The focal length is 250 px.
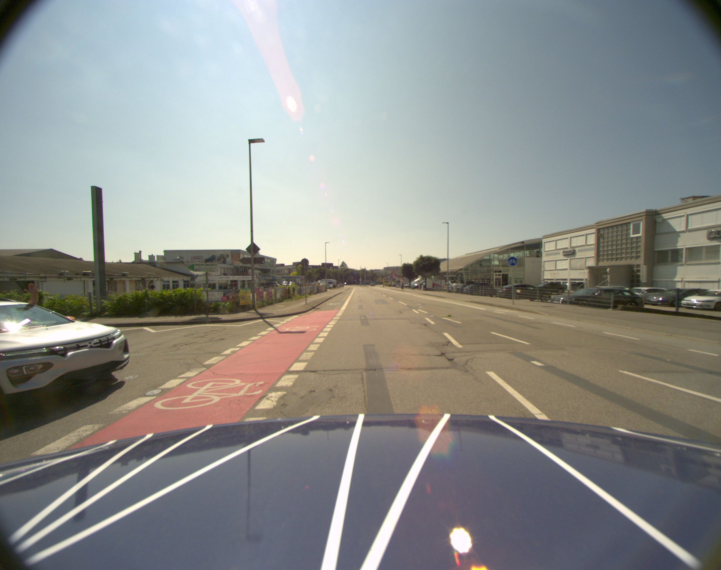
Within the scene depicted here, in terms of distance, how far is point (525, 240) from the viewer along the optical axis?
158ft

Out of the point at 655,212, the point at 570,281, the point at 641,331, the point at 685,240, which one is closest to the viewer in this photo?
the point at 641,331

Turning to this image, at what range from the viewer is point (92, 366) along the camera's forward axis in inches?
143

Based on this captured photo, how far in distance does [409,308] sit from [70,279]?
29312mm

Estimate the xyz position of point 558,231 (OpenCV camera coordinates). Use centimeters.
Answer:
(2942, -845, 3784)

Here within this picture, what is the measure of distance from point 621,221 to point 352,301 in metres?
31.3

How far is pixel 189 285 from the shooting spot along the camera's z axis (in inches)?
1942

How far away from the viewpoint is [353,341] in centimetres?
755

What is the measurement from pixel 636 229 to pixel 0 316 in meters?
47.6

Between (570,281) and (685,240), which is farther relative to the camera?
(570,281)

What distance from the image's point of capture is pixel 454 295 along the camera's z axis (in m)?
28.0

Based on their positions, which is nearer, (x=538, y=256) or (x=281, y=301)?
(x=281, y=301)

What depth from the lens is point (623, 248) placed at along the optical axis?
27.8m

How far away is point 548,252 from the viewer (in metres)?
40.2

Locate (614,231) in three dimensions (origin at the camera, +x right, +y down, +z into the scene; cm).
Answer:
(3041, -671, 3050)

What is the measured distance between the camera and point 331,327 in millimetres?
9338

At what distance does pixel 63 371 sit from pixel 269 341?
4207 mm

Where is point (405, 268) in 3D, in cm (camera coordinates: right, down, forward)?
(1072, -469, 6195)

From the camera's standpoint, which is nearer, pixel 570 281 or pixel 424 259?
pixel 570 281

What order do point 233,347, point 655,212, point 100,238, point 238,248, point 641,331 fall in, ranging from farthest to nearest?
point 238,248, point 655,212, point 100,238, point 641,331, point 233,347

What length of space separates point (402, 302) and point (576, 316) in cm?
1012

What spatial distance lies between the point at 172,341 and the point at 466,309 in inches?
565

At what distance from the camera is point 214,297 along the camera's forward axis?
12.8m
